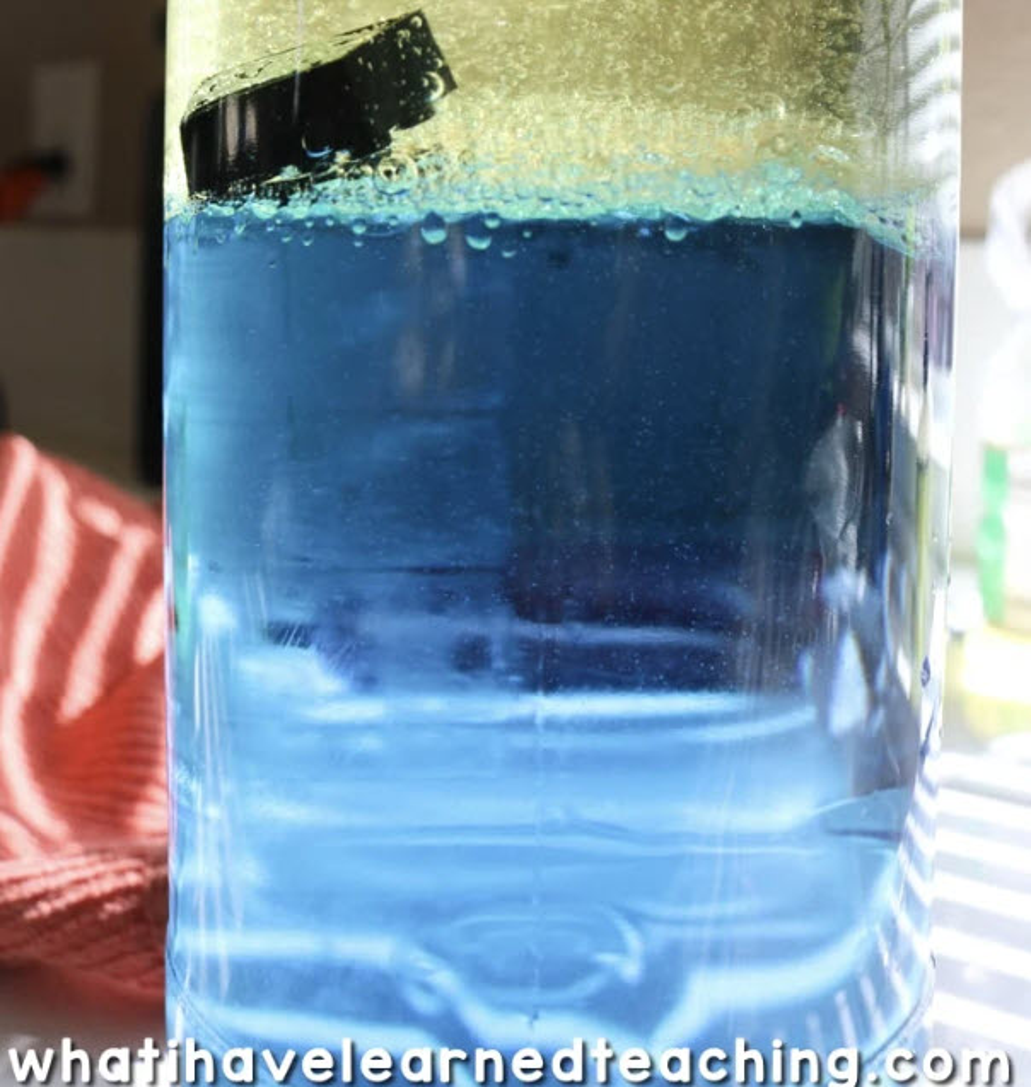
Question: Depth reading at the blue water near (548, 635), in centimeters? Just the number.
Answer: 29.1

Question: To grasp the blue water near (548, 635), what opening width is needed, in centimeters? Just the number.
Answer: 9.4

